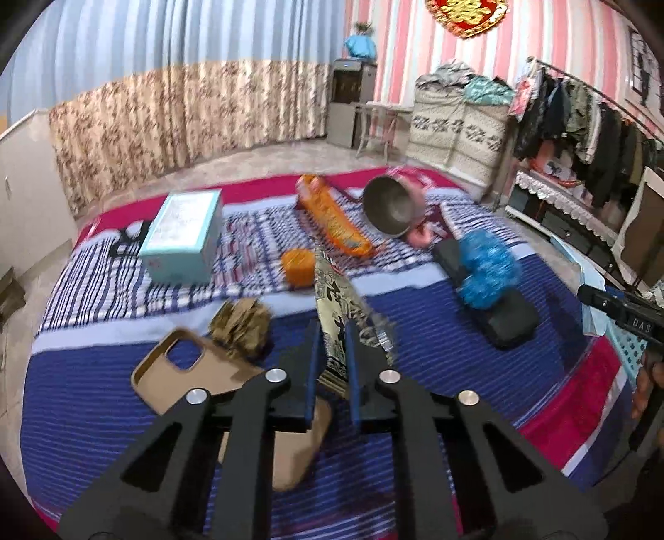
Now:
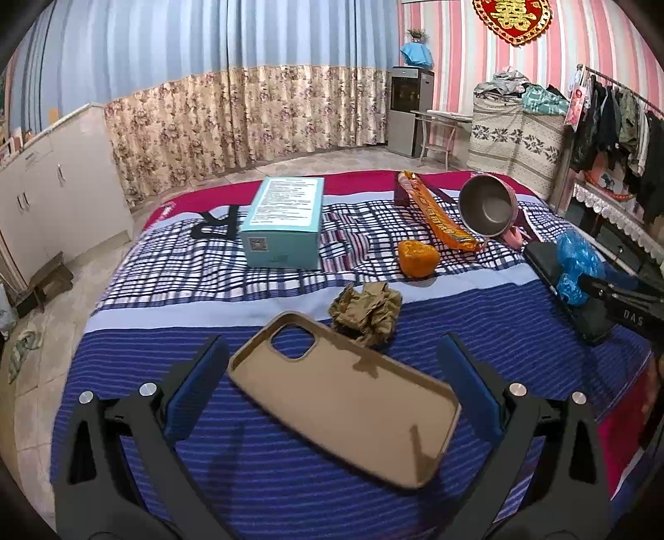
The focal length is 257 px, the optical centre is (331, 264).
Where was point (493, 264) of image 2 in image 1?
[392, 267]
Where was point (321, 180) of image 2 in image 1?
[217, 193]
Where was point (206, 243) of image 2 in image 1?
[121, 262]
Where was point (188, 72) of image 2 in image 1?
[130, 71]
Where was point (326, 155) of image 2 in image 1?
[264, 149]
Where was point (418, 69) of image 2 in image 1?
[361, 61]
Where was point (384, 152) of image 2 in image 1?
[323, 144]
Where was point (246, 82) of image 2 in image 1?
[187, 79]
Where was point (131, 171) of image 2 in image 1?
[74, 177]
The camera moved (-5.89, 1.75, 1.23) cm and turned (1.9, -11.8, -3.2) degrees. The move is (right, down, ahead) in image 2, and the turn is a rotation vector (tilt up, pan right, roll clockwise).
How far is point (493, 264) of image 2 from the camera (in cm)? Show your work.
Same point in image 1: (392, 267)
Lens distortion: too large to triangulate
Depth ≈ 25.2 cm
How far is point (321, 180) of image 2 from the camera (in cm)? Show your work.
Same point in image 1: (217, 193)
Lens distortion: too large to triangulate
Depth ≈ 28.4 cm
